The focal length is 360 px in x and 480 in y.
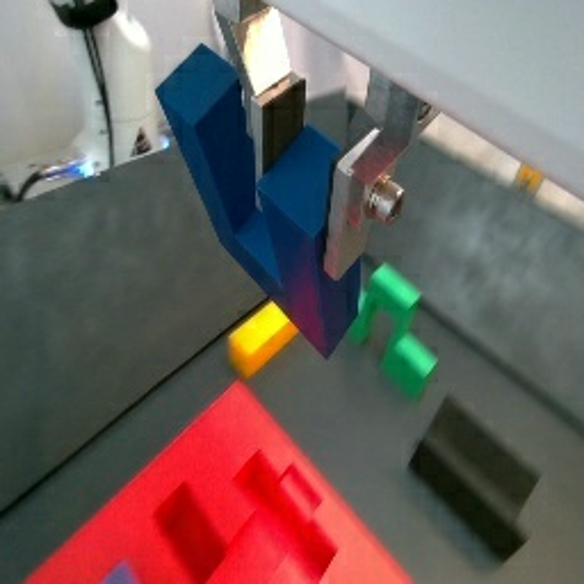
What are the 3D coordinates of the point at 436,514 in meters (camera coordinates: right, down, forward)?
(0.175, 0.190, 0.408)

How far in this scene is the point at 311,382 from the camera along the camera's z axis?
0.494 metres

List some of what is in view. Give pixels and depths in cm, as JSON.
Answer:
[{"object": "board", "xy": [183, 491], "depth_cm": 34.1}]

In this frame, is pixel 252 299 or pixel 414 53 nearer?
pixel 414 53

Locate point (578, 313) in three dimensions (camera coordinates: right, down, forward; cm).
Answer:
(43.7, 2.1, 52.7)

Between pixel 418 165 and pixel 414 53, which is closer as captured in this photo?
pixel 414 53

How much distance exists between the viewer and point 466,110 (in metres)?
0.066

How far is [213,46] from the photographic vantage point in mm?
980

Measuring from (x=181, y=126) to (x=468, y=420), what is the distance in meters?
0.437

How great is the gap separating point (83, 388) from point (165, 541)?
0.173 meters

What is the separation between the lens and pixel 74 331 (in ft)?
1.294

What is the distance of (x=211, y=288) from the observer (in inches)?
19.97

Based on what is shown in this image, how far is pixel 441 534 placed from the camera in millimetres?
395

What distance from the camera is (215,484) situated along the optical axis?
33.8cm

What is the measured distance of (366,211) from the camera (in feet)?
0.372

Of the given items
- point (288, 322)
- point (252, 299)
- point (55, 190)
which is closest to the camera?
point (55, 190)

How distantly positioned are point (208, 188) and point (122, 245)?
0.288 m

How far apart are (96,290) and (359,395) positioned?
13.66 inches
